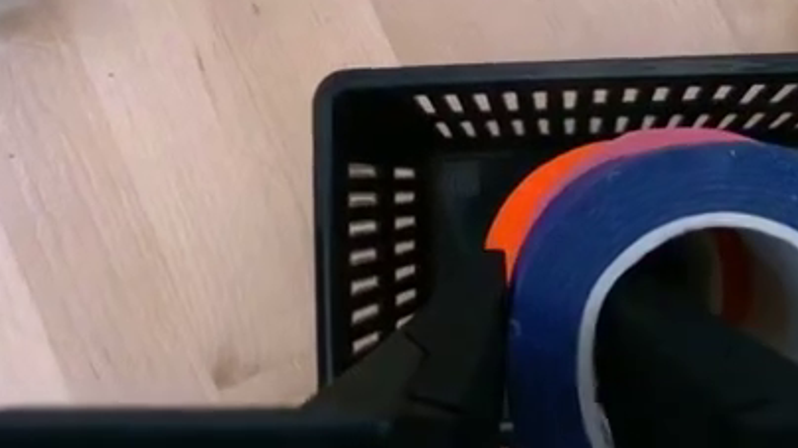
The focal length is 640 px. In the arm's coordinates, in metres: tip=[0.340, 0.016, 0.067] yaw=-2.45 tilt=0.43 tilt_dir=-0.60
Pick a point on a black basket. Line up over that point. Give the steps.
Black basket: pixel (360, 133)
Where the gripper would land: (557, 282)
Gap right in the image ≈ -0.045 m
Gap up in the image ≈ 0.030 m
Image right, in the arm's axes = (cos(yaw), sin(yaw)) = (cos(-2.45), sin(-2.45)) = (-0.770, -0.638)
Image up, in the arm's axes = (-sin(yaw), cos(yaw)) = (0.638, -0.770)
Move = gap right * image right + gap up * image up = -0.045 * (-0.770, -0.638) + 0.030 * (0.638, -0.770) = (0.054, 0.006) m
Target = tip + move = (0.340, 0.016) + (0.054, 0.006) = (0.394, 0.022) m
Distance to move = sqrt(0.054^2 + 0.006^2) = 0.054 m
Lined up before the move (within 0.02 m)? 0.054 >= 0.02, so no
